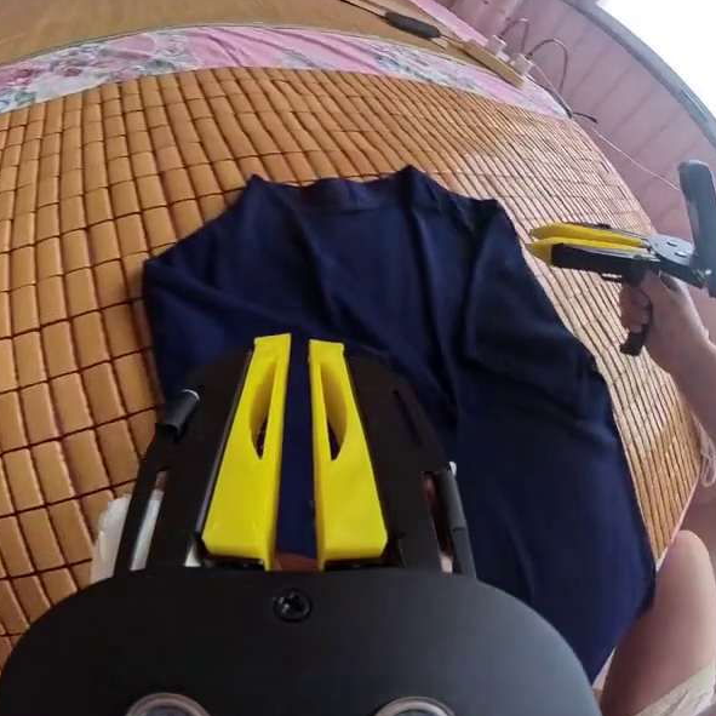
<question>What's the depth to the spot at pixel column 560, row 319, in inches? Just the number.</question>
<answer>13.6</answer>
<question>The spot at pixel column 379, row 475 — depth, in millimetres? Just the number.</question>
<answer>76</answer>
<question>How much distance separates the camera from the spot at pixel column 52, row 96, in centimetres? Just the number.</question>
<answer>21.3</answer>
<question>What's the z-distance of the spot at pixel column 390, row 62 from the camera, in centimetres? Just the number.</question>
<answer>46.6</answer>
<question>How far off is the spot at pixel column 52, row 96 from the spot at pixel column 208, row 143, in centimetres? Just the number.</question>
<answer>23.7</answer>
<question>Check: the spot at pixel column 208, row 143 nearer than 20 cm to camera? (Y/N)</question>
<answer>N.</answer>
